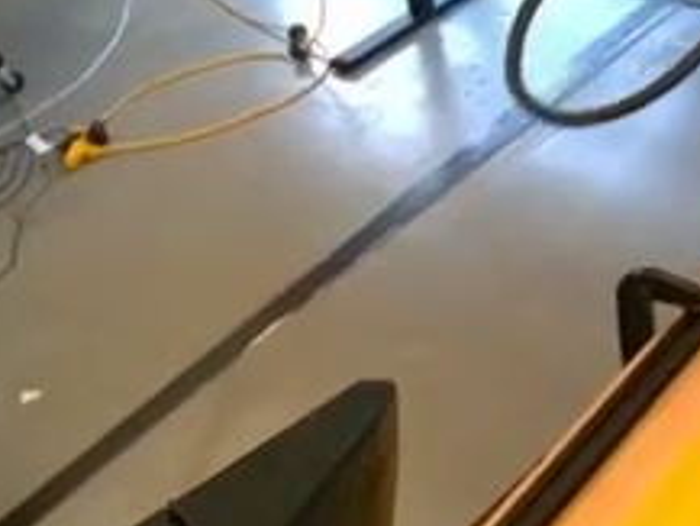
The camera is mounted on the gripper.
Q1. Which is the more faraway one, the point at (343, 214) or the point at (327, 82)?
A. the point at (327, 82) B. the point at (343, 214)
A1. A

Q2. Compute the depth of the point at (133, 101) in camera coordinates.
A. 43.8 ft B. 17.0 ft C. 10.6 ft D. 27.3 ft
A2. C

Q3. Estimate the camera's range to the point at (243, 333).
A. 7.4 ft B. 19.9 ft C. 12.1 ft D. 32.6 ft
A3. A

